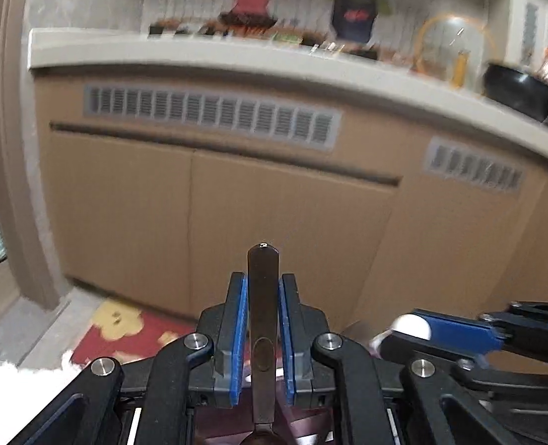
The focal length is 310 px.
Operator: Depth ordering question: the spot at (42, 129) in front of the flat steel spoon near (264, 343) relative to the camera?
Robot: no
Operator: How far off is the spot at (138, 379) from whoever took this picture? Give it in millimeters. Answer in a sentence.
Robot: As far as I can tell, the spot at (138, 379) is 66 millimetres from the camera.
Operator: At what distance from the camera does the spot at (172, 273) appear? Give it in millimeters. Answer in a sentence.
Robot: The spot at (172, 273) is at a depth of 811 millimetres.
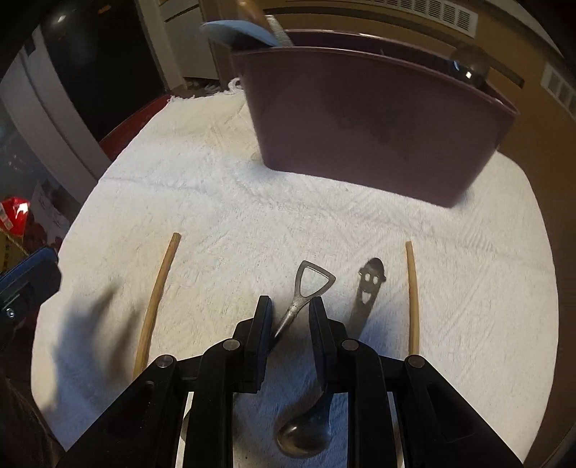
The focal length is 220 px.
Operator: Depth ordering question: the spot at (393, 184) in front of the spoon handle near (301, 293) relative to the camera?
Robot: no
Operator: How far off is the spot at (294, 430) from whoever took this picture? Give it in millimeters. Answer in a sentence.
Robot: As far as I can tell, the spot at (294, 430) is 91 millimetres from the camera.
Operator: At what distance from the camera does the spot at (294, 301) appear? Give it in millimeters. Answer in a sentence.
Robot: The spot at (294, 301) is at a depth of 131 millimetres.
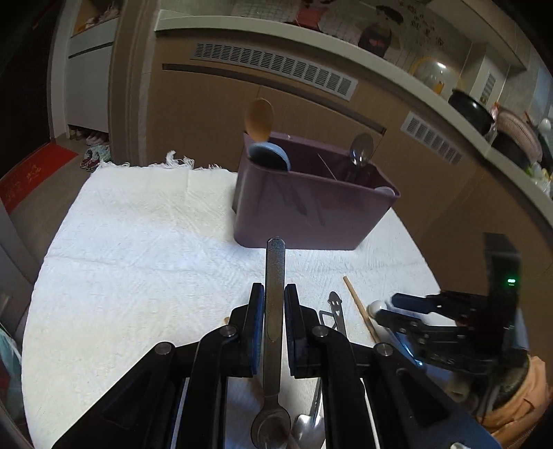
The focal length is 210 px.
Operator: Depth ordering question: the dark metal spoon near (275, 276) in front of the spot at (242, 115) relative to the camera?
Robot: yes
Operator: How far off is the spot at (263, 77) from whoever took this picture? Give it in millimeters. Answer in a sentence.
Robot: As far as I can tell, the spot at (263, 77) is 566 millimetres from the camera.
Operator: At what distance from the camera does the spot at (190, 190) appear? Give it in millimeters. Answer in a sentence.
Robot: The spot at (190, 190) is at a depth of 276 millimetres.
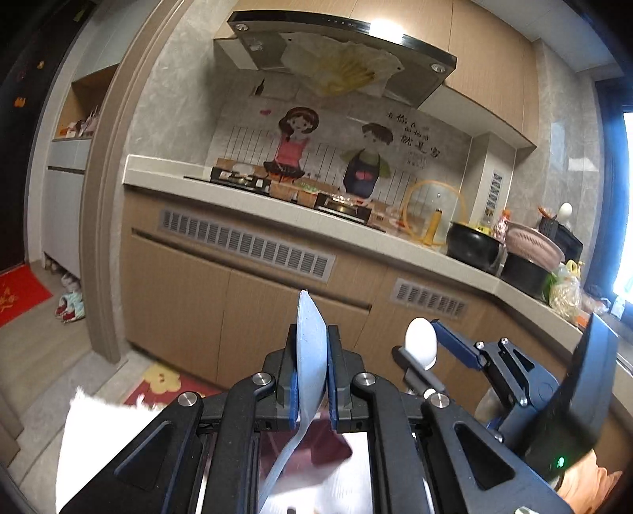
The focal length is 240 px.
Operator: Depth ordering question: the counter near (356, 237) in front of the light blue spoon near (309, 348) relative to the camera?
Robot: no
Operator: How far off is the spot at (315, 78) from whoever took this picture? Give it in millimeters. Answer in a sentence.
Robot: As far as I can tell, the spot at (315, 78) is 897 millimetres from the camera.
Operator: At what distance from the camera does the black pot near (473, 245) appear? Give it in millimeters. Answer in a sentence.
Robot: The black pot near (473, 245) is at a depth of 711 millimetres.
